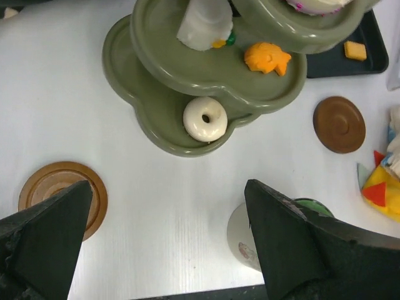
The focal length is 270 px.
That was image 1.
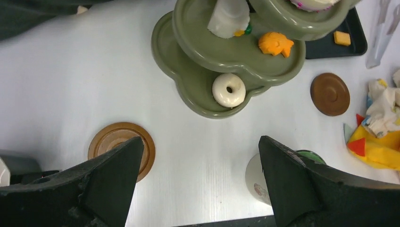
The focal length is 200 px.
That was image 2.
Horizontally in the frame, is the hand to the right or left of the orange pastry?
left
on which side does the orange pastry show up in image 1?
right
